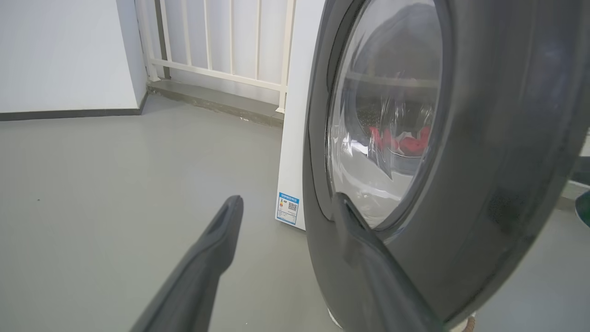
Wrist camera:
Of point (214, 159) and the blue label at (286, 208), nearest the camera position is the blue label at (286, 208).
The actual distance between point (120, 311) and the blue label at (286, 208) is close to 0.43 m.
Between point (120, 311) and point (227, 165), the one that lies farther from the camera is point (227, 165).
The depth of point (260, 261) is 0.58 m.
